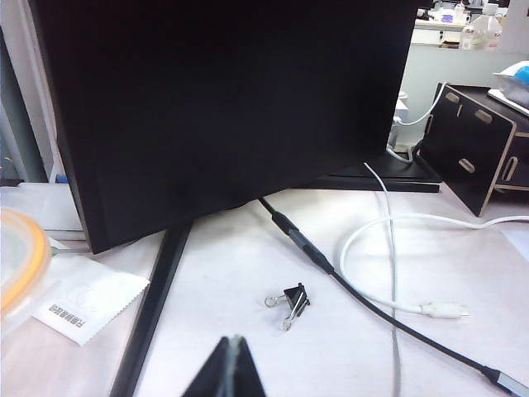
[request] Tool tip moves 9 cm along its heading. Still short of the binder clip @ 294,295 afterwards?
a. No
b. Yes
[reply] b
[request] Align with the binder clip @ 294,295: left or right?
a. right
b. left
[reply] a
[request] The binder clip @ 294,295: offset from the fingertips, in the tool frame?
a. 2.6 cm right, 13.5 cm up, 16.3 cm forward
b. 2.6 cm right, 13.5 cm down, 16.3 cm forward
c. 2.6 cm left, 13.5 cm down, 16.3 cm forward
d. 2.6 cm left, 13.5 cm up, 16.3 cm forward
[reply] b
